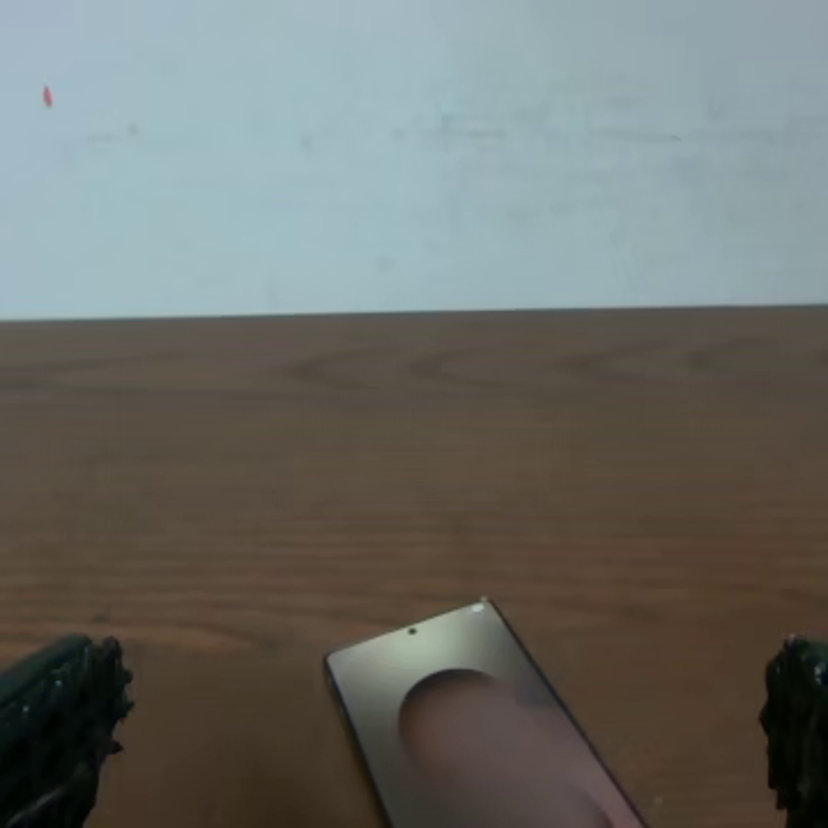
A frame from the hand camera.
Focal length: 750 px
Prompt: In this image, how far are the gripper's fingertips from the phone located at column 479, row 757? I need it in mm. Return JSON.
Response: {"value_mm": 186}

